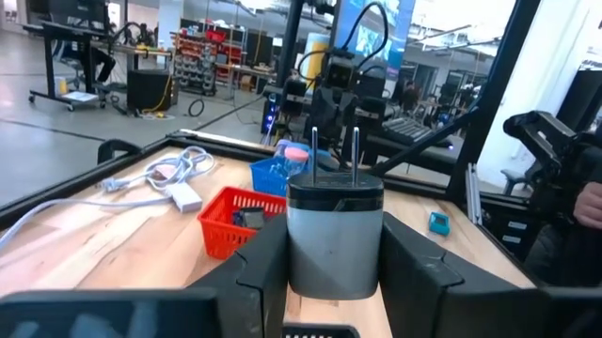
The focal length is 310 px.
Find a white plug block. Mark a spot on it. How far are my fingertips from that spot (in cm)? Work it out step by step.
Where the fingertips would meet: pixel (332, 225), depth ≈ 11.0 cm
White plug block: pixel (335, 246), depth ≈ 8.3 cm
Forward = object depth − fingertip depth = 8.3 − 11.0 = -2.7 cm
Right of the fingertips ≈ -0.1 cm
Down from the fingertips ≈ 0.1 cm
Total distance = √(forward² + right² + down²) = √((-2.7)² + (-0.1)² + 0.1²) = 2.7 cm
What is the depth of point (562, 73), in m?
3.30
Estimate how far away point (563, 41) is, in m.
3.21
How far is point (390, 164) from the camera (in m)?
0.78
